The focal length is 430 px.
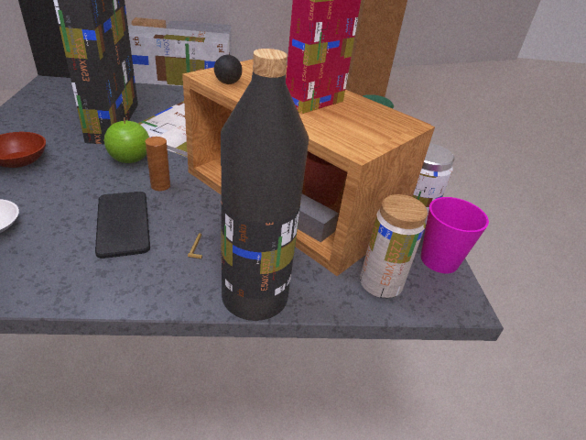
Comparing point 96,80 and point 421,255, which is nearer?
point 421,255

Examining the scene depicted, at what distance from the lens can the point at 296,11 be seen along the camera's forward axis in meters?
0.54

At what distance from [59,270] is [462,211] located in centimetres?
57.3

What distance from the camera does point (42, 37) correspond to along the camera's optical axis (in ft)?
5.38

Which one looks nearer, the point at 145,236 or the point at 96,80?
the point at 145,236

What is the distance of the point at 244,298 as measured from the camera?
0.51 metres

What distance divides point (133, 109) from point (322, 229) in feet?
1.91

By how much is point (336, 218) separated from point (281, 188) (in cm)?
23.9

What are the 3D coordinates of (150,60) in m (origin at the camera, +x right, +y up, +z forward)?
(-0.646, 0.721, 1.940)

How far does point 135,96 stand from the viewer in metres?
0.97

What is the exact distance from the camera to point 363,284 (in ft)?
1.92

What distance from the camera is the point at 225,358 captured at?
146.5cm

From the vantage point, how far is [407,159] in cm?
59.5

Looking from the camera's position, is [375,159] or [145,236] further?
[145,236]

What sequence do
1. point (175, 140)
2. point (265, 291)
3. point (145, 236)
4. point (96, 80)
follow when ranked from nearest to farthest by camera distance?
point (265, 291) < point (145, 236) < point (96, 80) < point (175, 140)

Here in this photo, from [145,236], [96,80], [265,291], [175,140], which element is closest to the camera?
[265,291]

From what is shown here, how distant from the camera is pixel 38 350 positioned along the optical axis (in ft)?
4.66

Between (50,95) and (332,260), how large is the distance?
0.81m

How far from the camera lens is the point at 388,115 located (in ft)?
2.05

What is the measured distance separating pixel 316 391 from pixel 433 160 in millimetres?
1000

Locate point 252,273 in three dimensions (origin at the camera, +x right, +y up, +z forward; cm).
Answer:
(-4.6, -6.1, 48.3)

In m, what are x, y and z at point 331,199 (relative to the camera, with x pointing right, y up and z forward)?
(0.064, 0.034, 0.708)

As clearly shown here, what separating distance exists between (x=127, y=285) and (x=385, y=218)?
342 mm
